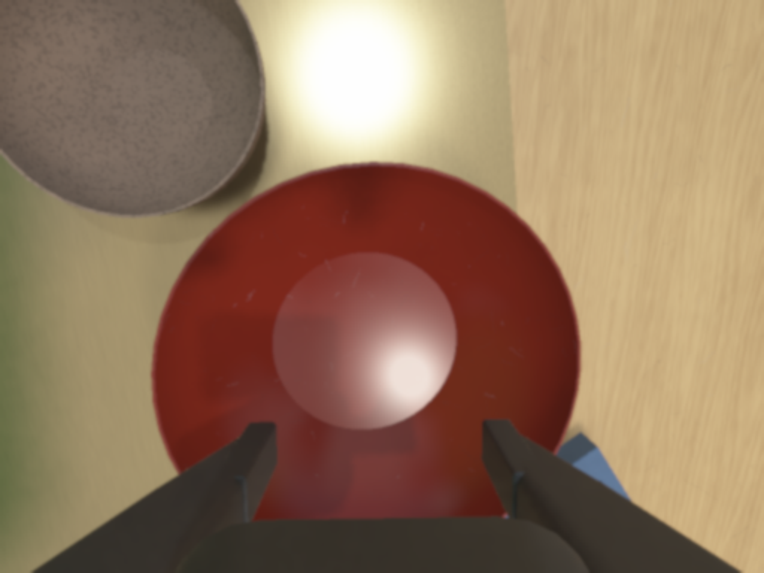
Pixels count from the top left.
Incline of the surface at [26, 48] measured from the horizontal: 62 deg
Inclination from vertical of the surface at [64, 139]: 41 deg
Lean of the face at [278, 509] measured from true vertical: 31 deg
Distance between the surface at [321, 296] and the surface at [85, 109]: 16 cm
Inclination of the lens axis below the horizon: 77 deg
